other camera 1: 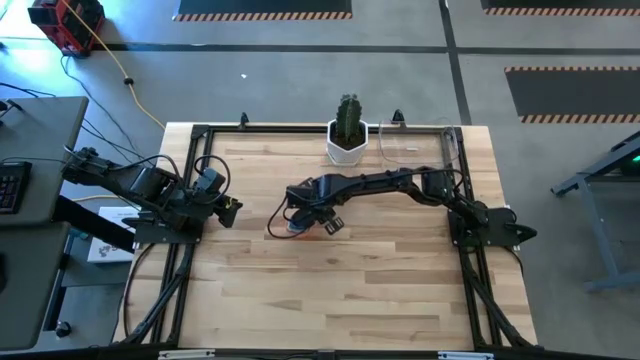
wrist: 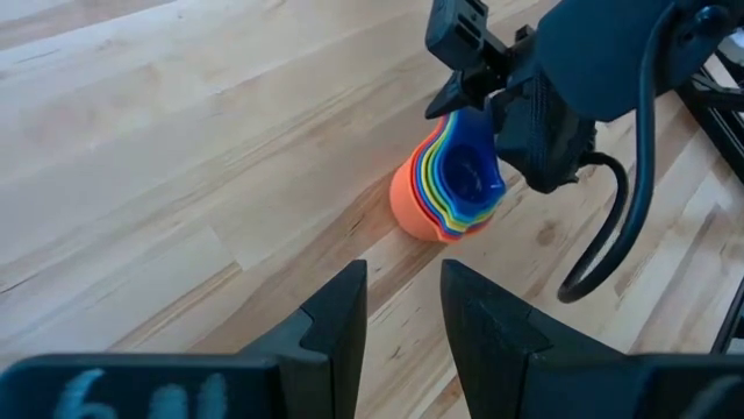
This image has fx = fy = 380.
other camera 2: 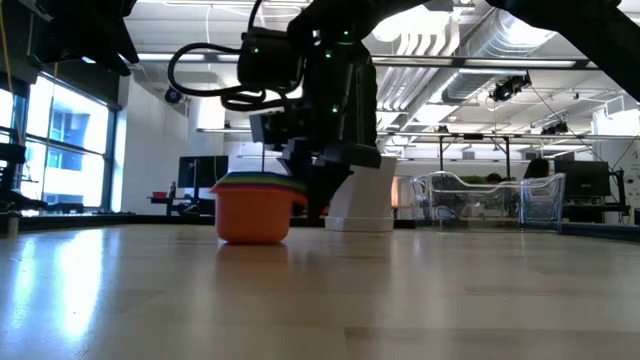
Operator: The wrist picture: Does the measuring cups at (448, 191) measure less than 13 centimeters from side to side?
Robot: yes
